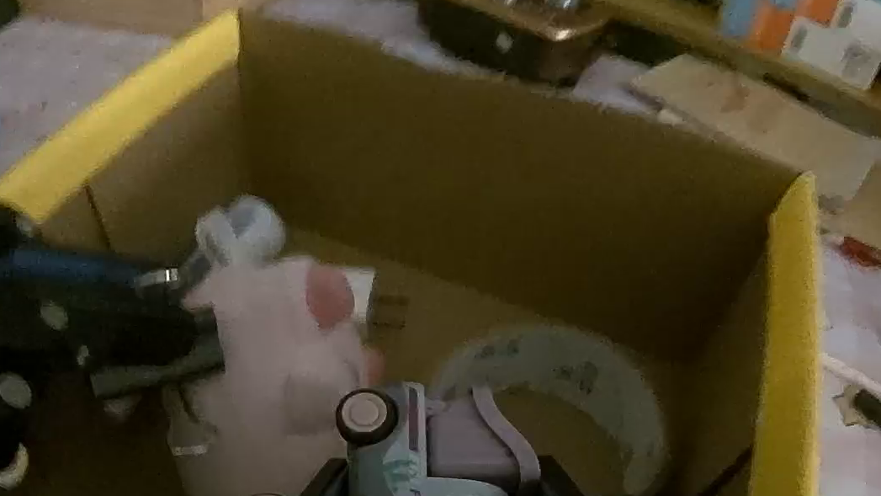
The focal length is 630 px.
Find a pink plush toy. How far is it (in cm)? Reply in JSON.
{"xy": [255, 428], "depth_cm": 17.5}
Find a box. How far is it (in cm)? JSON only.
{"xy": [152, 9], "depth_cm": 43.3}
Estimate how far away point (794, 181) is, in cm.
18.9
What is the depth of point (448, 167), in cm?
24.5
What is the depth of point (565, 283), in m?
0.266
